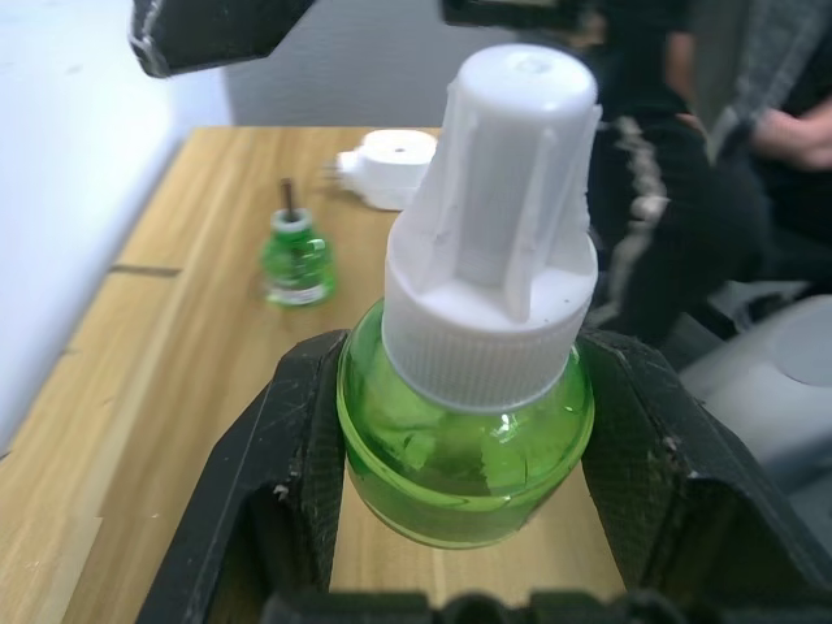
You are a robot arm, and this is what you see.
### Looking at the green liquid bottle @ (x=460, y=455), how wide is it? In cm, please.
2.5

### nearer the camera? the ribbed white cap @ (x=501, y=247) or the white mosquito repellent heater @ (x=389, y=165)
ribbed white cap

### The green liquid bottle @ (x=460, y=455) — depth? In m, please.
0.069

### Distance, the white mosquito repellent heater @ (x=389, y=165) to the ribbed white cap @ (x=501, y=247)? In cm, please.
33.1

